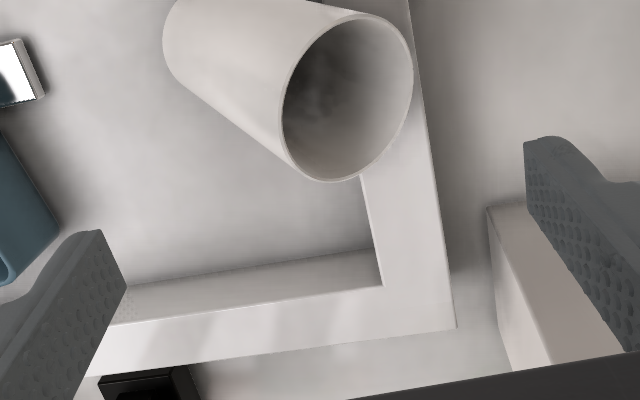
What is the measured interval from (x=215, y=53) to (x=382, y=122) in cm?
8.0

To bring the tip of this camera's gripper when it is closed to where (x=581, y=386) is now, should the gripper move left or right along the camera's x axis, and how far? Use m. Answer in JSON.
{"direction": "right", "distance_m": 0.029}

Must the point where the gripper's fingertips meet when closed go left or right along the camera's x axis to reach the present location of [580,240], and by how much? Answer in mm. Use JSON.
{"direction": "right", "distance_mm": 54}

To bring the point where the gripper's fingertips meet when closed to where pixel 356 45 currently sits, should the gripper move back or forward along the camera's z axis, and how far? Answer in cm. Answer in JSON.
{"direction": "forward", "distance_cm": 11.2}

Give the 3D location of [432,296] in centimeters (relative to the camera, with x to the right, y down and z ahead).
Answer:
(6.7, 5.7, 34.3)

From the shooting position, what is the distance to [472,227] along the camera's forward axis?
0.39 metres

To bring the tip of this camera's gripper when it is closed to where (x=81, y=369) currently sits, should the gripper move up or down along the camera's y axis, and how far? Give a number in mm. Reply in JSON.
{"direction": "down", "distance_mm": 33}

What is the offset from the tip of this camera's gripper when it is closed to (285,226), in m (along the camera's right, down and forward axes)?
(-0.021, 0.013, 0.231)

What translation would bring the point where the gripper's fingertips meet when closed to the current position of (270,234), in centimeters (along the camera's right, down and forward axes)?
(-3.1, 1.8, 23.4)

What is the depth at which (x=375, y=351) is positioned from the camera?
439 mm

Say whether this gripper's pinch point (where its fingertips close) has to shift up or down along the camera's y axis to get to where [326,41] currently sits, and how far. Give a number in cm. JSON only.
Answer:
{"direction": "up", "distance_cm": 8.3}

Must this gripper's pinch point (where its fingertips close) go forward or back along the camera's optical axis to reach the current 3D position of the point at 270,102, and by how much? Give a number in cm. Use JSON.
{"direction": "forward", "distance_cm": 6.4}

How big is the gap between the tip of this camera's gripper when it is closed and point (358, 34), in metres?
0.13

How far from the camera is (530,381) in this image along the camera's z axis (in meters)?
0.06

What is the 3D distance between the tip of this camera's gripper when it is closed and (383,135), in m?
0.12

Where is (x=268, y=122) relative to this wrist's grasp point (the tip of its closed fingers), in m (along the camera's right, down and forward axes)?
(-0.018, -0.035, 0.069)

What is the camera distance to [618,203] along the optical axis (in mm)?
108

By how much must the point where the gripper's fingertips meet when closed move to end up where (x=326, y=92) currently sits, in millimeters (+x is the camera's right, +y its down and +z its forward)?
(5, -59, 137)

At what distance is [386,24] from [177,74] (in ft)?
0.40

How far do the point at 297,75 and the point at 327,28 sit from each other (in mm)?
98
